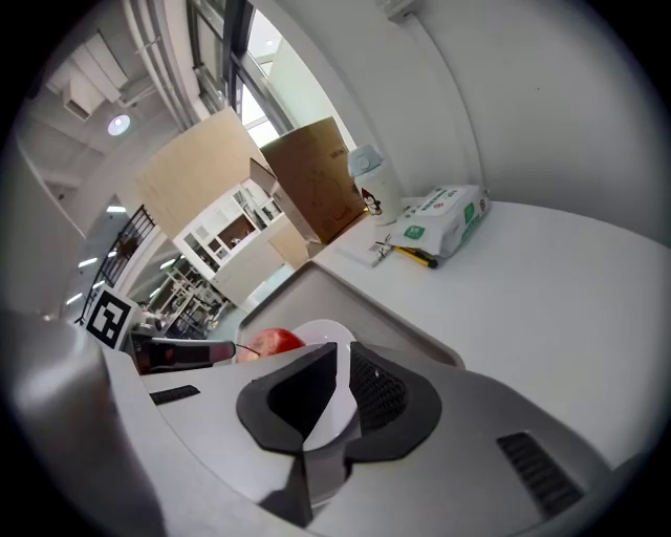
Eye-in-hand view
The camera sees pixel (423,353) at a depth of 5.1 in.
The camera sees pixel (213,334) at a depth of 93.8 in.
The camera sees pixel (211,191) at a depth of 36.0 in.
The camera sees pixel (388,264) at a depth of 10.7 in.
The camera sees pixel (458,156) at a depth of 11.7 in.
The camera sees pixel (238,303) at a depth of 47.9 in.
